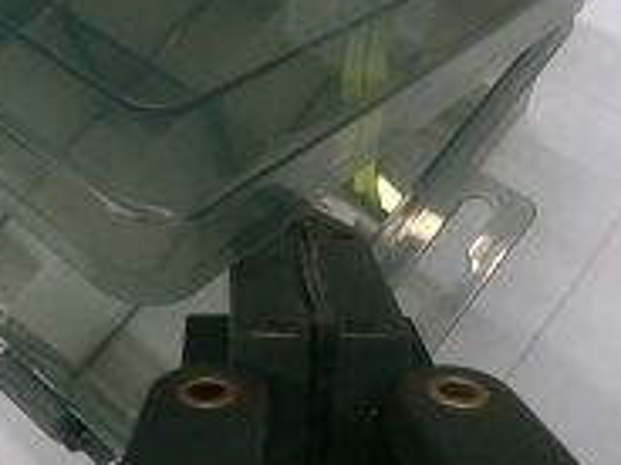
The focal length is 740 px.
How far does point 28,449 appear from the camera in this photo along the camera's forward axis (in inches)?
6.62

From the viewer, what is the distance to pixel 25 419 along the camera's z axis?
171mm

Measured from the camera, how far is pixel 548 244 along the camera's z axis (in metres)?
0.180

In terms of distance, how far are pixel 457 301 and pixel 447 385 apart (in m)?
0.067

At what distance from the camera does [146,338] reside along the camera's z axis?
17.6cm

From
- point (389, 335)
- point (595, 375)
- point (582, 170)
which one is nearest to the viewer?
point (389, 335)

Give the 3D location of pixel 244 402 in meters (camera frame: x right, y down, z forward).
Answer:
(-0.006, 0.017, 0.070)

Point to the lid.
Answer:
(75, 8)

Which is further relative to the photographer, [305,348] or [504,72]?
[504,72]

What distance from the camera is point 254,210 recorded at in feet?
0.311

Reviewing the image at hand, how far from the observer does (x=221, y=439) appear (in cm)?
6.5

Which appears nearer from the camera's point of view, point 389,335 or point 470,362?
point 389,335

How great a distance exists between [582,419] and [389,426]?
0.103m

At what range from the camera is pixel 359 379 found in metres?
0.079

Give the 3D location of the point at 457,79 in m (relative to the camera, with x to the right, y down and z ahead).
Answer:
(0.026, -0.027, 0.135)

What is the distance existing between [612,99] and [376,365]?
0.143 metres

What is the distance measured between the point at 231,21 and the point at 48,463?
0.127m

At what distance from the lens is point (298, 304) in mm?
86
